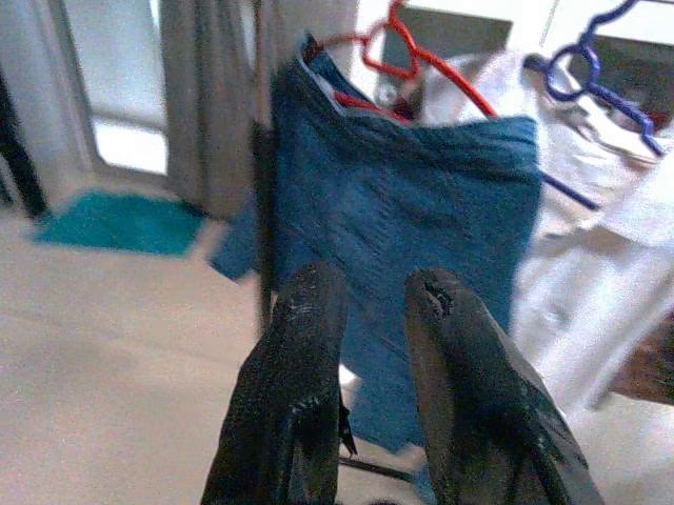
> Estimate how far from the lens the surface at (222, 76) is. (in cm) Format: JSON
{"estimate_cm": 113}
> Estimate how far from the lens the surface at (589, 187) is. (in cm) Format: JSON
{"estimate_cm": 35}
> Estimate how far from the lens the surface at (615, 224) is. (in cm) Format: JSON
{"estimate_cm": 31}
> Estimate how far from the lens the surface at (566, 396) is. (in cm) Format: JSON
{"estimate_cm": 40}
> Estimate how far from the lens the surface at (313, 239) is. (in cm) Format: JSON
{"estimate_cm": 47}
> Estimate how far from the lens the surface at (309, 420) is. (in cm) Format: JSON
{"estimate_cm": 6}
